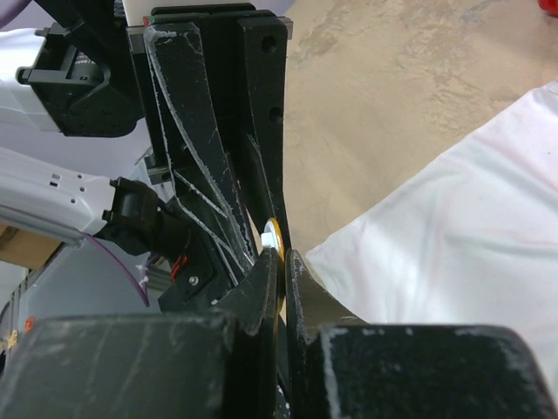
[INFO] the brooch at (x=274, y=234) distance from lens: 159 millimetres
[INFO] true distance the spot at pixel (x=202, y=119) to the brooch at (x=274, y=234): 61 millimetres
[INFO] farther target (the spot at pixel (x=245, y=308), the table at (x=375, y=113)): The table at (x=375, y=113)
